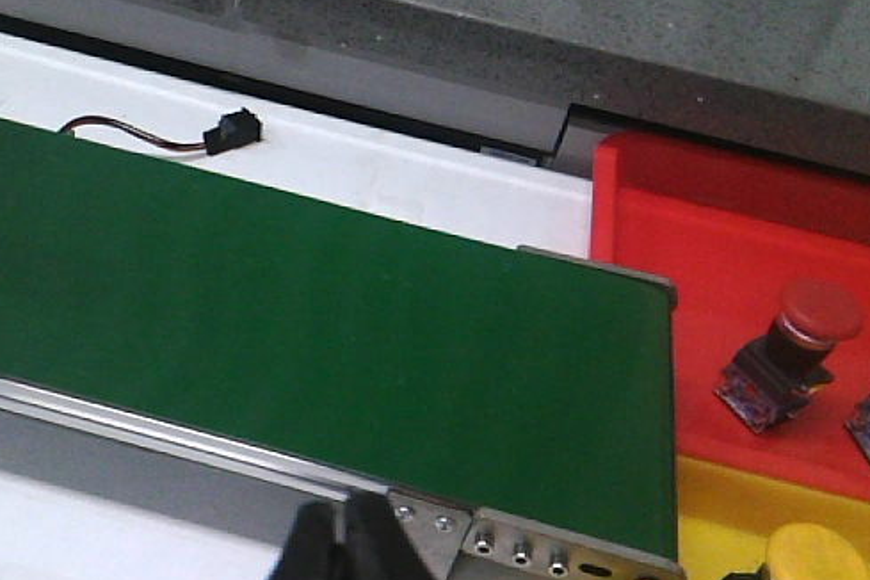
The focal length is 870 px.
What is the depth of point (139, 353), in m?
0.36
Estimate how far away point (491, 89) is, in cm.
56.7
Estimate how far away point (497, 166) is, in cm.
58.6
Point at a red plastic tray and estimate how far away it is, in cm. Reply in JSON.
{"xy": [723, 223], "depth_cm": 56.9}
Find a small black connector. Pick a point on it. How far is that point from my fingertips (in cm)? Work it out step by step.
Where the fingertips would meet: at (358, 568), depth ≈ 11.7 cm
Small black connector: at (237, 130), depth ≈ 56.1 cm
Forward = object depth - fingertip depth = 56.1 - 11.7 = 44.4 cm
Right of the fingertips ≈ -6.6 cm
Down from the fingertips ≈ -15.8 cm
Distance = √(forward² + right² + down²) = √(44.4² + (-6.6)² + (-15.8)²) = 47.6 cm
